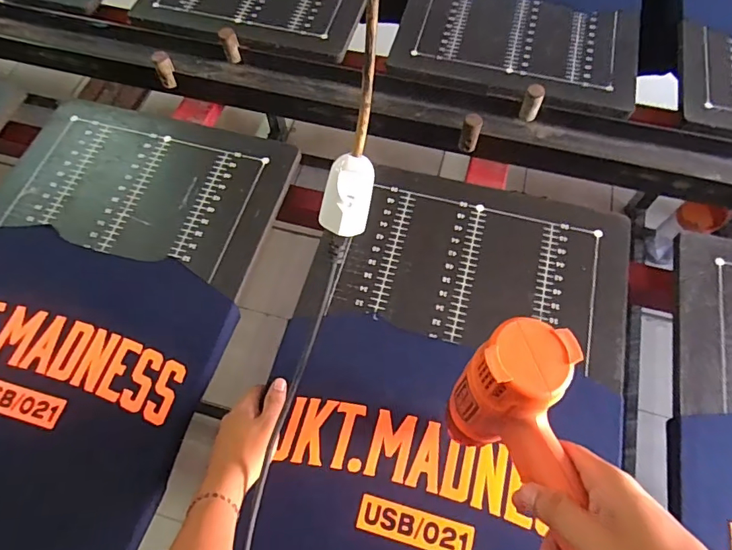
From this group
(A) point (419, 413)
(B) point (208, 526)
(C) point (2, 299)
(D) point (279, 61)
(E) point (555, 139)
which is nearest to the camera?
(B) point (208, 526)

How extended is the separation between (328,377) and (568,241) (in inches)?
14.45

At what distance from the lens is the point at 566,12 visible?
0.849 meters

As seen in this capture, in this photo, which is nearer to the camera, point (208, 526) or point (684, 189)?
point (208, 526)

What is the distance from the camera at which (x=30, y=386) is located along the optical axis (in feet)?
1.872

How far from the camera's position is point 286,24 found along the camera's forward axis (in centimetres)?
85.5

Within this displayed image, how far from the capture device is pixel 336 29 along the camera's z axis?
85.7cm

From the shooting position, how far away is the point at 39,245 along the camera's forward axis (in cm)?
65.4

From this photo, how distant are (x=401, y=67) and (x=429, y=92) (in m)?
0.066

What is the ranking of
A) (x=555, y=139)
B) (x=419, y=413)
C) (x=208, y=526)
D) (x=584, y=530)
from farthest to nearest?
(x=555, y=139)
(x=419, y=413)
(x=208, y=526)
(x=584, y=530)

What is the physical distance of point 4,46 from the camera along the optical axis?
2.693 feet

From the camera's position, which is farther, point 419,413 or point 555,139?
point 555,139

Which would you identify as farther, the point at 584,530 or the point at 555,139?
the point at 555,139

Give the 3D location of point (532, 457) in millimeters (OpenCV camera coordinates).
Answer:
(120, 132, 344)

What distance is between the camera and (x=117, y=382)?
0.569 m

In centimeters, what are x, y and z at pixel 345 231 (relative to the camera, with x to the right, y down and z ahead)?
(-1.8, -3.8, 41.3)

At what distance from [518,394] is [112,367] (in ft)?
1.582

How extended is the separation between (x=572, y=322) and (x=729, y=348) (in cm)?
19.1

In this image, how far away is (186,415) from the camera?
558 millimetres

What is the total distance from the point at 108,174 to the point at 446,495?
637 millimetres

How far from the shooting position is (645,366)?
0.568m

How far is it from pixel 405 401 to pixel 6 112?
794 millimetres

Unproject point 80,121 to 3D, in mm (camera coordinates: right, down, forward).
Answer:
(-449, -240, 746)
